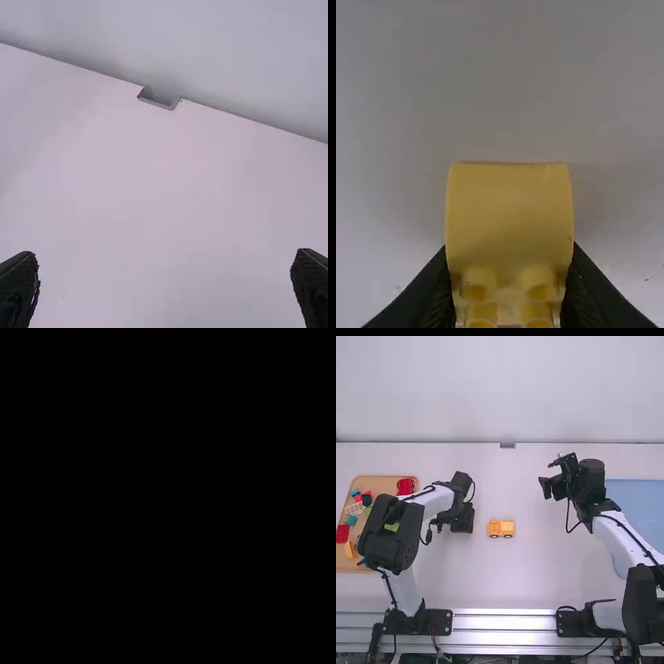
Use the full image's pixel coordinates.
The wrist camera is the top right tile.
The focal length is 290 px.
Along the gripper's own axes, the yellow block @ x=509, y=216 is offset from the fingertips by 0.0 centimetres to the left, 2.6 centimetres up and 1.2 centimetres back.
